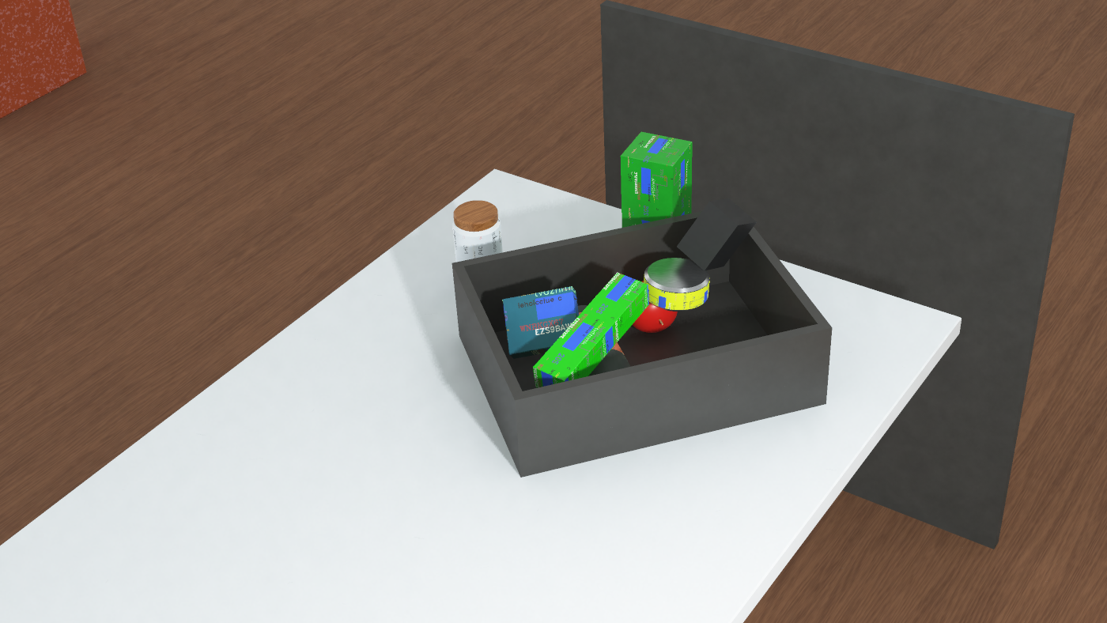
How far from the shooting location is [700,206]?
8.732 feet

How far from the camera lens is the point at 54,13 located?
4.18 meters

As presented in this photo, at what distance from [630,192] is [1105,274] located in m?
1.67

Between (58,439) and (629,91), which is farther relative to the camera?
(58,439)

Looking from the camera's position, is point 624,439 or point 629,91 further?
point 629,91

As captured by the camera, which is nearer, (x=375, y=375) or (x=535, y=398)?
(x=535, y=398)

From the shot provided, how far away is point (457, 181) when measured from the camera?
377.4 cm

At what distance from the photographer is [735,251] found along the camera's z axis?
2080 millimetres

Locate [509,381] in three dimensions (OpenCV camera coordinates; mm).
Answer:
(-51, 82, 1787)

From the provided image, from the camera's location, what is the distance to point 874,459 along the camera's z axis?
273.5cm

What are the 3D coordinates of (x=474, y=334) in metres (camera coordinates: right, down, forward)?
(-0.100, 0.029, 1.934)

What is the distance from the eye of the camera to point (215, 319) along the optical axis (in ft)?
10.99

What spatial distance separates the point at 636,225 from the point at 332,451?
507mm

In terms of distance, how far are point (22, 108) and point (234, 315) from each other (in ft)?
4.12

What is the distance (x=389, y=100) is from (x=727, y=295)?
221.0cm

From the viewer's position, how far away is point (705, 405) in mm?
1854

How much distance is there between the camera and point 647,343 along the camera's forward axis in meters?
2.03
